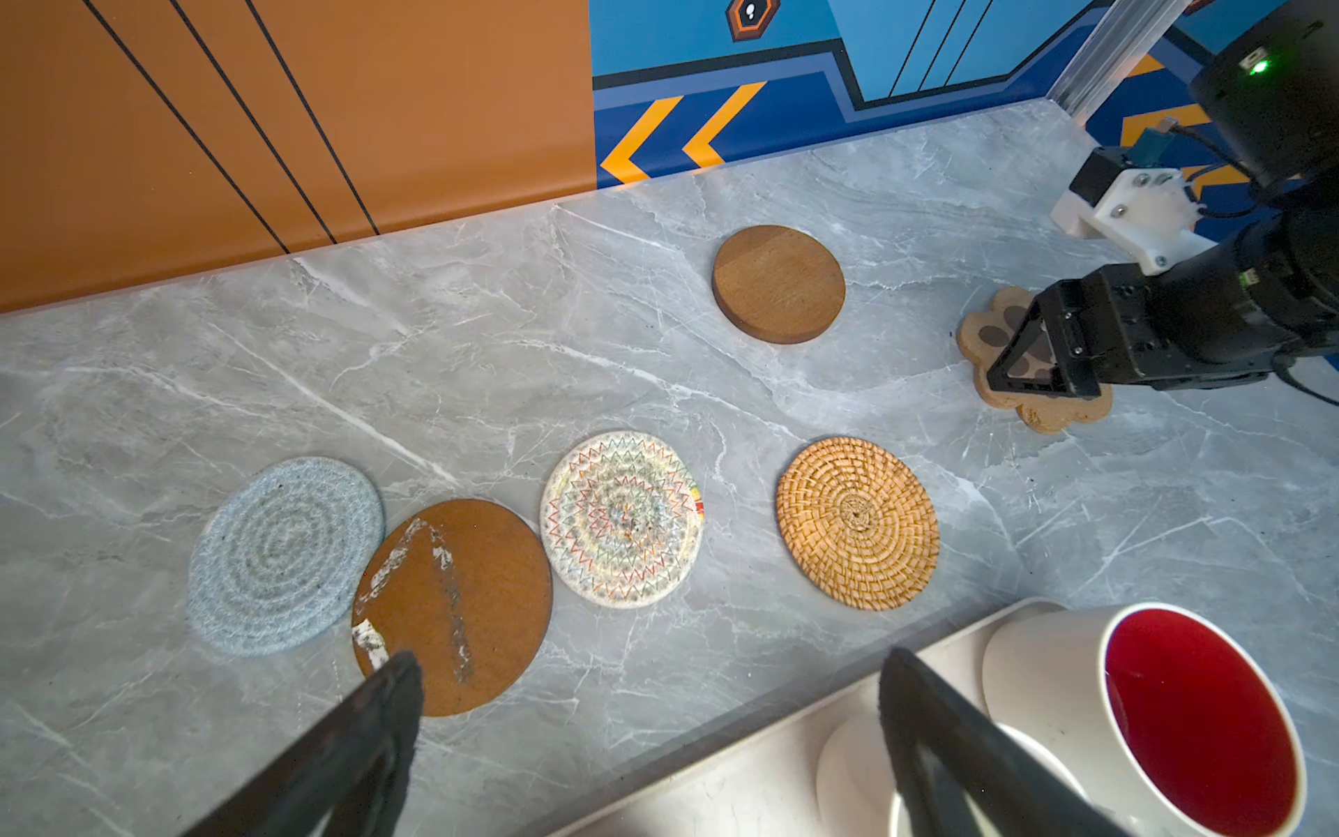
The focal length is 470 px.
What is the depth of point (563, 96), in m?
0.38
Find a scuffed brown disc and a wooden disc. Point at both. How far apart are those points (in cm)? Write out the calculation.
Scuffed brown disc: at (453, 600), depth ≈ 26.9 cm
Wooden disc: at (778, 283), depth ≈ 38.3 cm
Gap in the image plane ≈ 29.3 cm
Depth gap = 38.3 - 26.9 = 11.4 cm
Straight-line distance = √(gap in the image plane² + depth gap²) = √(29.3² + 11.4²) = 31.4 cm
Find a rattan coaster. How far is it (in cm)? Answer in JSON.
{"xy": [853, 501], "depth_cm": 31.7}
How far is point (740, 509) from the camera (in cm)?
31.4
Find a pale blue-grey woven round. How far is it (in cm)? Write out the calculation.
Location: (290, 542)
Edge pixels: (211, 521), (354, 592)
Span in pixels = √((354 - 211)² + (592 - 521)²) = 160 px
Actual span ≈ 10.0 cm
Distance = focal length · actual span / span in pixels = 470 · 10.0 / 160 = 29.4 cm
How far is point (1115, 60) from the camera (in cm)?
52.4
